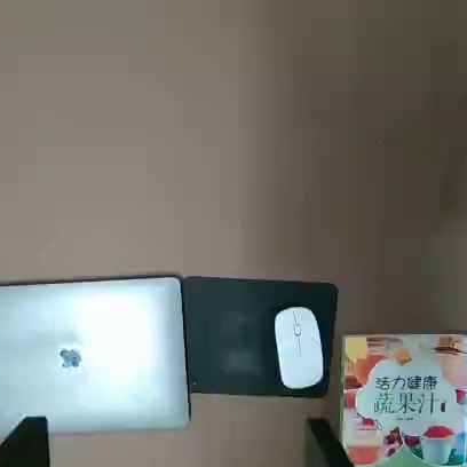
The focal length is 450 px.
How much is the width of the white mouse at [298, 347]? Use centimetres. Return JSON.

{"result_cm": 5.7}

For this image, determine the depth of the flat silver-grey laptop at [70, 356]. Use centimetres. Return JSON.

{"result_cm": 60.0}

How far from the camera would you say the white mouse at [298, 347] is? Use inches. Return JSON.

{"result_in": 22.9}

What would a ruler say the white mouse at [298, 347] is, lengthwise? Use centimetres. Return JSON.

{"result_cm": 11.2}

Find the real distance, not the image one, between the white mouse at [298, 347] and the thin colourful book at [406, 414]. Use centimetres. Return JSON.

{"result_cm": 18.6}

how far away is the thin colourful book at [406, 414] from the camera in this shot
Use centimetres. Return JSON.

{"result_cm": 60.7}

